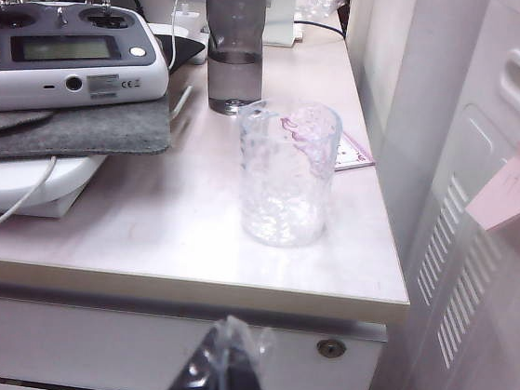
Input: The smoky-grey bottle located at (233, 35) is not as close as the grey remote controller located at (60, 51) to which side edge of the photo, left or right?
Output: Left.
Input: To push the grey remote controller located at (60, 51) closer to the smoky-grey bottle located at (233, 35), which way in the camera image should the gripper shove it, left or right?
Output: Right.
